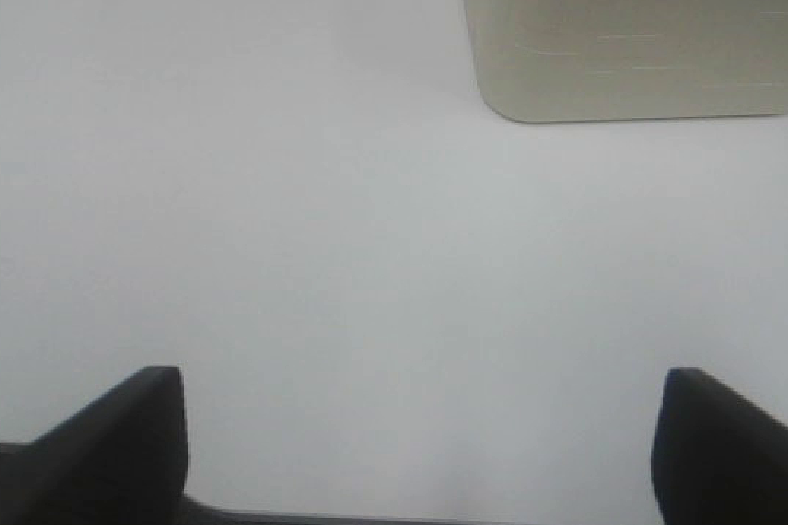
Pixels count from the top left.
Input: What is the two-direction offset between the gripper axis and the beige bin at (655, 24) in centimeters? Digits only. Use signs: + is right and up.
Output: [12.5, 3.7]
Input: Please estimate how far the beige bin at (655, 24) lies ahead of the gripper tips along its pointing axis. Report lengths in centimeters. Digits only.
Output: 28.4
